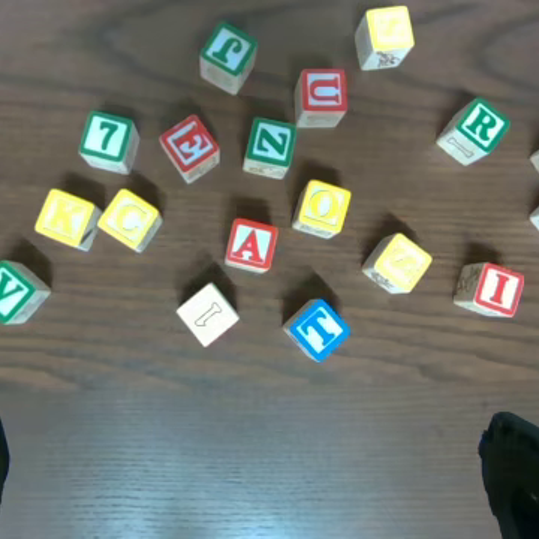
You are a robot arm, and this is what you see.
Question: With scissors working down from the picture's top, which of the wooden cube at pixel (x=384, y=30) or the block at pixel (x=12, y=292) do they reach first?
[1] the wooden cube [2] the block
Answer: 1

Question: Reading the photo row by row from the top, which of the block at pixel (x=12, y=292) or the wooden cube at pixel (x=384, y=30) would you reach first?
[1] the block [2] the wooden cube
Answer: 2

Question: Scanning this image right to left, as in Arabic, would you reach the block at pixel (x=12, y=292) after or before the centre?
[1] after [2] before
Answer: 1

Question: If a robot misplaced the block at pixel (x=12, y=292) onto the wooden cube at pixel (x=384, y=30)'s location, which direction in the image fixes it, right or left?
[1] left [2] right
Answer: 1

